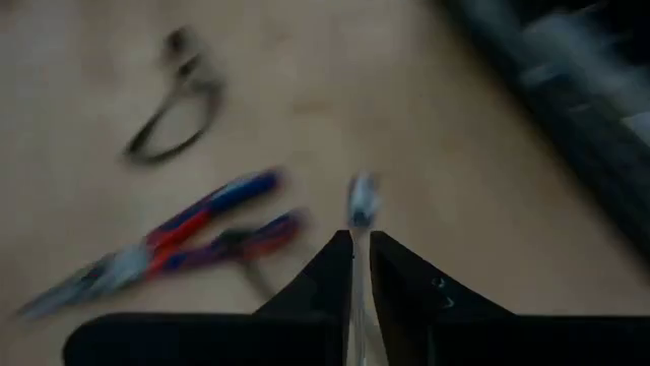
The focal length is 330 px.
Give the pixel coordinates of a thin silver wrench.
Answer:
(358, 218)

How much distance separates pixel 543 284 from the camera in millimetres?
258

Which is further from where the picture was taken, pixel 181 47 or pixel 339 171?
pixel 181 47

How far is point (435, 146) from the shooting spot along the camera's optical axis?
306 millimetres

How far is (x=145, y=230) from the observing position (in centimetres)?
25.6

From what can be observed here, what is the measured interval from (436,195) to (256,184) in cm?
15.2

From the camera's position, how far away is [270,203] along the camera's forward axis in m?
0.272

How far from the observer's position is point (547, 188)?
29.6 cm

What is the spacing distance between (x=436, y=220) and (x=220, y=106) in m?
0.219

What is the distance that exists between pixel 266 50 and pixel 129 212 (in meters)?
0.205

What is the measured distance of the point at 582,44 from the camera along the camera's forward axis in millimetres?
252

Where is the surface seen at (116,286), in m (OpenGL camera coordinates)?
(-0.149, -0.071, -0.232)

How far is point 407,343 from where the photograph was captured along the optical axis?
0.071 meters

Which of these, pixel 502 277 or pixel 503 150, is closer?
pixel 502 277

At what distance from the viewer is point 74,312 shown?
22.8 centimetres

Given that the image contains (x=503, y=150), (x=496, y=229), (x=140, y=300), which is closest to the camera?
(x=140, y=300)

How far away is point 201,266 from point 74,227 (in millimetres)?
106

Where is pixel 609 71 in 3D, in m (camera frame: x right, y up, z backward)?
(0.209, 0.084, -0.243)
